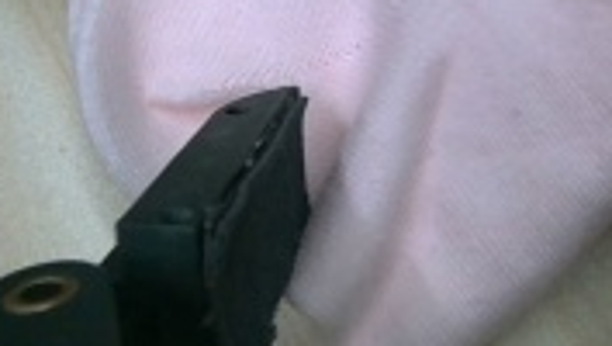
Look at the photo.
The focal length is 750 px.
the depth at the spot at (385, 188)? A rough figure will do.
10 cm or so.

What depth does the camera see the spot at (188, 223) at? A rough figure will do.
Close to 7 cm.

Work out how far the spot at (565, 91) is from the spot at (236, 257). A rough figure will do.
Looks like 5 cm.

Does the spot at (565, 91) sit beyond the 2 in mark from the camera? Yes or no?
Yes.

